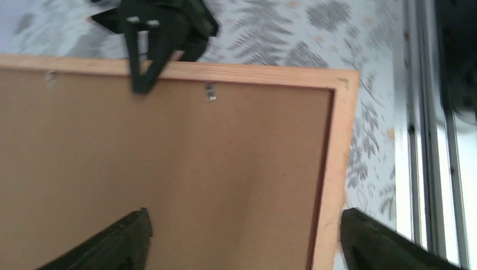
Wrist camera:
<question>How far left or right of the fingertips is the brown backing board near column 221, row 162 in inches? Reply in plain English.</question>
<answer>Roughly 0.7 inches left for the brown backing board.</answer>
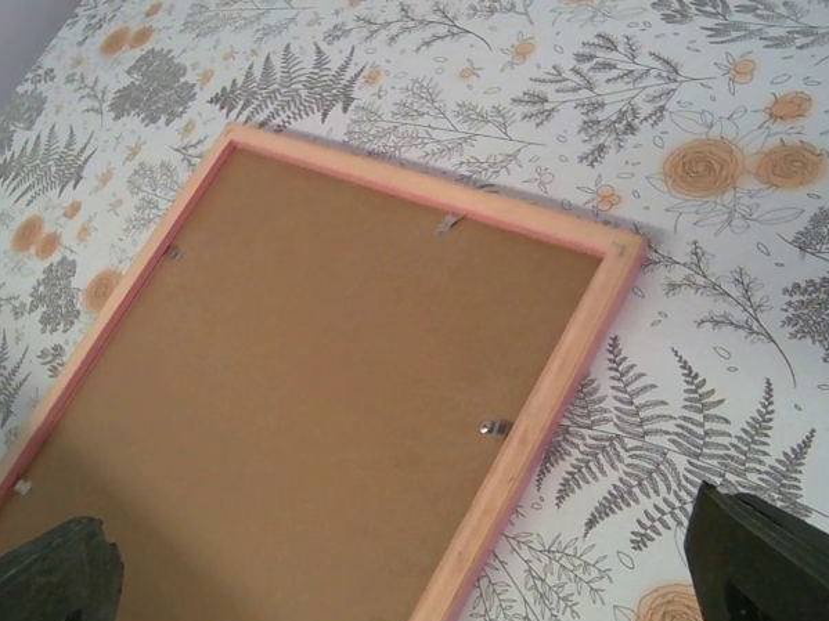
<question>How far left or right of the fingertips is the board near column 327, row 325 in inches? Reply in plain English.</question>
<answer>Roughly 1.9 inches left for the board.</answer>
